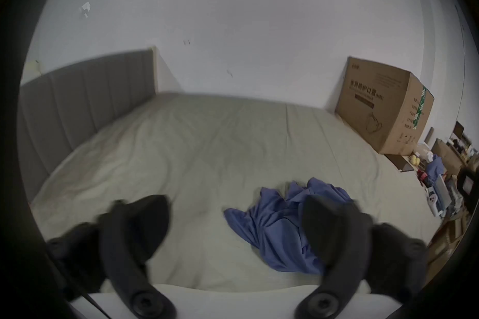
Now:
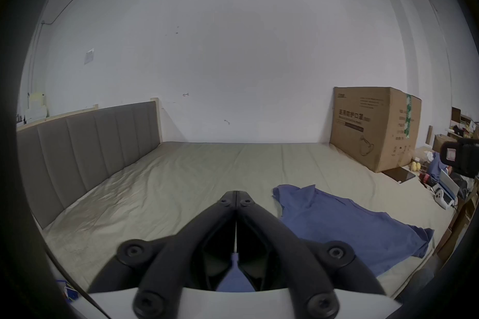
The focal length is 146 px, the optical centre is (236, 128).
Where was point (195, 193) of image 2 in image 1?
[189, 148]
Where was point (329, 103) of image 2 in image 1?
[341, 71]
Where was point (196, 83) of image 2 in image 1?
[199, 30]
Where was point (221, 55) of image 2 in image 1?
[229, 2]
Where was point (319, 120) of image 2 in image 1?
[328, 87]
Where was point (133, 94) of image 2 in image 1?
[128, 43]
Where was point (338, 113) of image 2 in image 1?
[349, 83]
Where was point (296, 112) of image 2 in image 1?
[305, 72]
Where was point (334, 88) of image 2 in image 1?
[349, 57]
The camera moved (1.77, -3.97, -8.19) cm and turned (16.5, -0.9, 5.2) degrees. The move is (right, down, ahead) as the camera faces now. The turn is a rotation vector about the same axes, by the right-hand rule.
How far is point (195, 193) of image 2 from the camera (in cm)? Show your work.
Same point in image 1: (189, 148)
Lens distortion: too large to triangulate
Depth by eye ~ 53.0 cm
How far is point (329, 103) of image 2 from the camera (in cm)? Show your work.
Same point in image 1: (341, 71)
Lens distortion: too large to triangulate
Depth by eye ~ 108.8 cm
